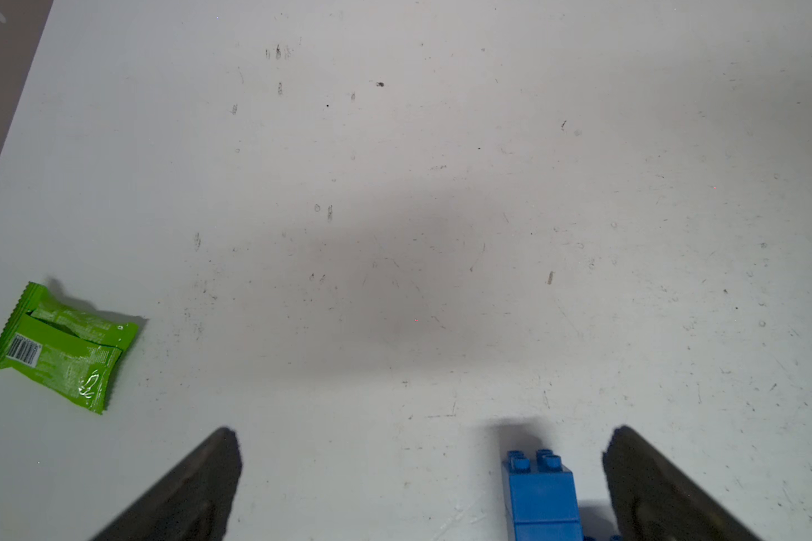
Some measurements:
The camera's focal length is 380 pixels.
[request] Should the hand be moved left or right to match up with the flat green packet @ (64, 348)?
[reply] Confirmed: left.
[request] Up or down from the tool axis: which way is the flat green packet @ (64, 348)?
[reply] It's down in the gripper's frame.
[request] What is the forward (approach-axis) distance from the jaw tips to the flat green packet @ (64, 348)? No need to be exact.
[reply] Close to 0.12 metres.
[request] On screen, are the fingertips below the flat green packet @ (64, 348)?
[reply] Yes.
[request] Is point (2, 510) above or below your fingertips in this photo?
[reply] Point (2, 510) appears below the fingertips in the photo.
